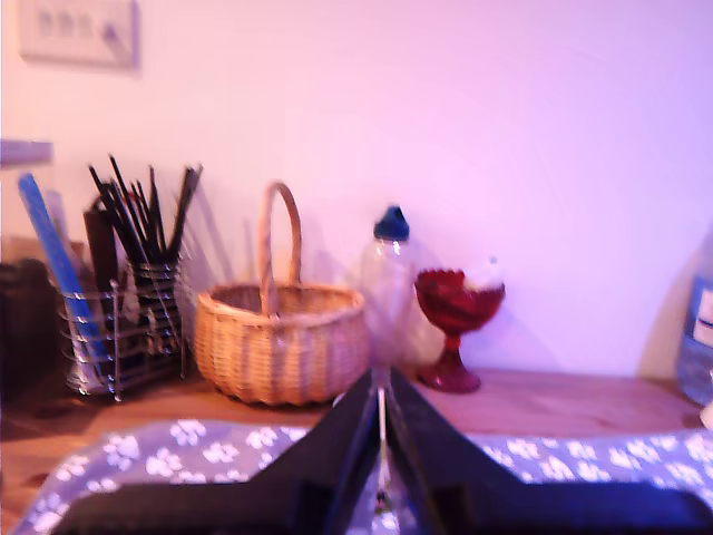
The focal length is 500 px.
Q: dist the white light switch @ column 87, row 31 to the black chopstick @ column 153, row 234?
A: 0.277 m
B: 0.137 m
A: A
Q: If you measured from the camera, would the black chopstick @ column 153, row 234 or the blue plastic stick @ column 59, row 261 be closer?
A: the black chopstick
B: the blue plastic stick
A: B
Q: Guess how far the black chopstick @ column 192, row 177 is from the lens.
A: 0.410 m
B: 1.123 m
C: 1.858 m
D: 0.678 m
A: D
